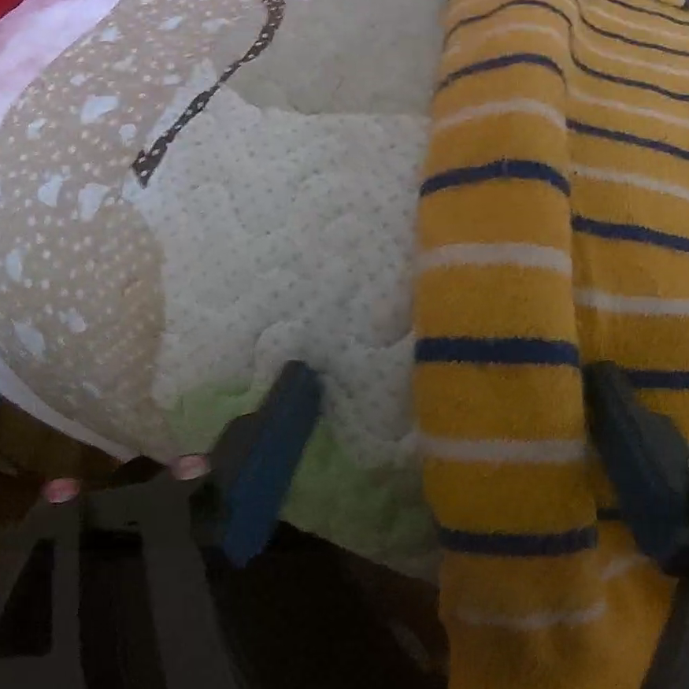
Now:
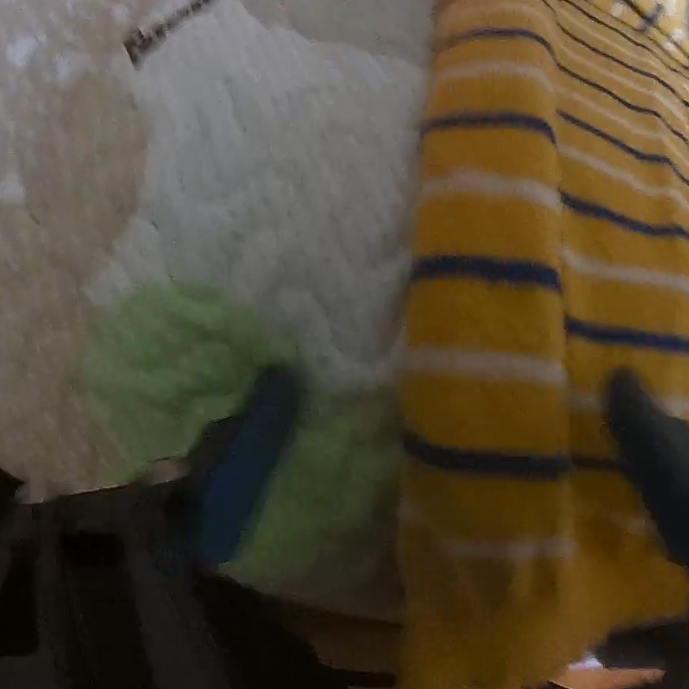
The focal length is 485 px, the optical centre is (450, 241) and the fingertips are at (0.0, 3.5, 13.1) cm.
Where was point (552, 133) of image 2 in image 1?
[553, 173]
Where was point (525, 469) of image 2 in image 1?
[541, 546]
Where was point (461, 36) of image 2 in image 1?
[454, 76]
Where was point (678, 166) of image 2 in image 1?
out of view
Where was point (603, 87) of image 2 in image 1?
[645, 83]
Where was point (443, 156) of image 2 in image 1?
[433, 225]
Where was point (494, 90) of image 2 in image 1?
[482, 137]
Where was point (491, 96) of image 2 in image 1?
[479, 145]
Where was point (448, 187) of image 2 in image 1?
[439, 261]
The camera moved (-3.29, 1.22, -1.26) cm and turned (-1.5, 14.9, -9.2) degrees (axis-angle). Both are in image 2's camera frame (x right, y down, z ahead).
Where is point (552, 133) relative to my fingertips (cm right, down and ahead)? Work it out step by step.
Match in image 1: (553, 173)
Lens distortion: small
With the camera's turn undone = (553, 173) rotated by (1.5, -14.9, 9.2) degrees = (436, 169)
Disparity in x = 436 - 552 = -116 px
Pixels from centre = 436 - 450 = -14 px
Depth = (focal length * move right - pixels from centre * move ahead) / disparity = (485 * (-3.29) - (-14) * (-1.26)) / (-116) = (-1595.65 - 17.64) / (-116) = -1613.29 / (-116) = 13.9 cm
Right of the camera = (x - centre x) * depth / focal length = (552 - 450) * 13.9 / 485 = 2.9 cm
Down from the camera = (y - centre y) * depth / focal length = (133 - 241) * 13.9 / 485 = -3.1 cm
From the fingertips = (right, down, depth) - fingertips = (2.9, -3.1, 13.9) - (0.0, 3.5, 13.1) = (2.9, -6.6, 0.8) cm
Between the fingers? no
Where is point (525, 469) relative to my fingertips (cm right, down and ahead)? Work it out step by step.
Match in image 1: (541, 546)
Lens distortion: noticeable, but triangulation still works here
With the camera's turn undone = (541, 546) rotated by (1.5, -14.9, 9.2) degrees = (366, 528)
Disparity in x = 366 - 525 = -159 px
Pixels from centre = 366 - 450 = -84 px
Depth = (focal length * move right - pixels from centre * move ahead) / disparity = (485 * (-3.29) - (-84) * (-1.26)) / (-159) = (-1595.65 - 105.84) / (-159) = -1701.49 / (-159) = 10.7 cm
Right of the camera ~ 1.8 cm
Down from the camera ~ 5.5 cm
From the fingertips = (right, down, depth) - fingertips = (1.8, 5.5, 10.7) - (0.0, 3.5, 13.1) = (1.8, 2.0, -2.4) cm
Between the fingers? maybe
